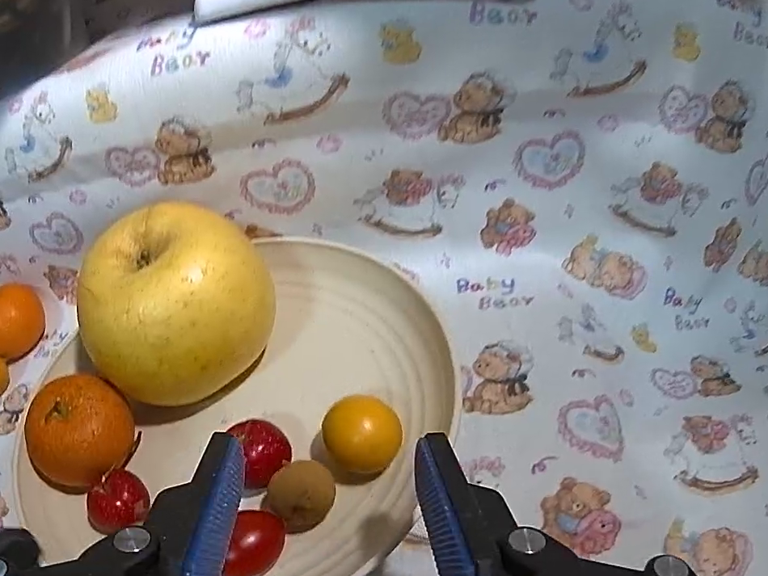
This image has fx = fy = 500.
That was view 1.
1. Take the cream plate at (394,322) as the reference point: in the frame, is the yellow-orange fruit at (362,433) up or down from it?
down
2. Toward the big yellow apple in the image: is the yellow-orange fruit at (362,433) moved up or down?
up
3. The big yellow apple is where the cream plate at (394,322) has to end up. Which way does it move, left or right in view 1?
left
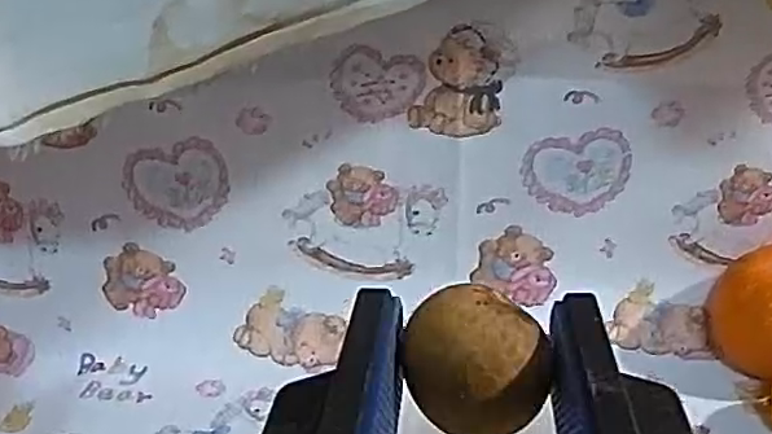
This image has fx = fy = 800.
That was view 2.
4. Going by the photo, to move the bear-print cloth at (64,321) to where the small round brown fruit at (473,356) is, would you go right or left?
right
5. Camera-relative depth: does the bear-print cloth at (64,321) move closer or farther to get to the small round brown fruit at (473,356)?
closer
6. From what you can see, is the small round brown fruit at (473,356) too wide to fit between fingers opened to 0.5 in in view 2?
yes
